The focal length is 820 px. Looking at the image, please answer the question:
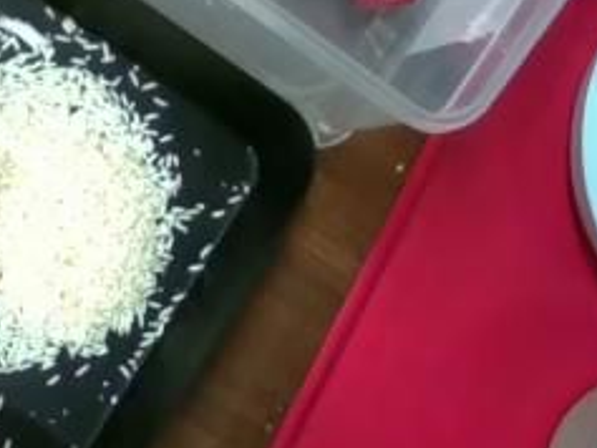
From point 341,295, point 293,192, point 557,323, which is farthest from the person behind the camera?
point 557,323

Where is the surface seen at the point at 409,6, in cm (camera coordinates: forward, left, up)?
(36.6, -4.5, 9.3)

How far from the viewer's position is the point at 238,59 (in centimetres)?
30.3

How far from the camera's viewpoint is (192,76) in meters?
0.333

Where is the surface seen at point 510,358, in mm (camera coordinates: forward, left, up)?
(396, -94, -62)

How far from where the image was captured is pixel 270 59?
0.282 meters

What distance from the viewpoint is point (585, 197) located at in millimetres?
397

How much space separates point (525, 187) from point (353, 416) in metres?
0.132

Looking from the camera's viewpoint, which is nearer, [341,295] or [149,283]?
[149,283]

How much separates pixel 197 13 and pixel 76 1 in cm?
7.0

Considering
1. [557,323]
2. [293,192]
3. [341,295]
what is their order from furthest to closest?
[557,323], [341,295], [293,192]

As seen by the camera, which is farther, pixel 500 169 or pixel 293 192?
pixel 500 169

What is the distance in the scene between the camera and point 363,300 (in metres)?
0.371

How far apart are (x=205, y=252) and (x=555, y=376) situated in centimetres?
17.7

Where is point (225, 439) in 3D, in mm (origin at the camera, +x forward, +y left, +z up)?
(350, 32, -92)

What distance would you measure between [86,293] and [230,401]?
0.079 m

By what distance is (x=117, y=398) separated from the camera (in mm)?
331

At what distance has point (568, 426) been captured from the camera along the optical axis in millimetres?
400

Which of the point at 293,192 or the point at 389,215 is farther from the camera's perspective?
the point at 389,215

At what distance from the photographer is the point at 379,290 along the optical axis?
0.374m

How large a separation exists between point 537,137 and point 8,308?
252mm

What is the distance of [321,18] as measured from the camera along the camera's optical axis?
0.363m

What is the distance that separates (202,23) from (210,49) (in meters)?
0.020
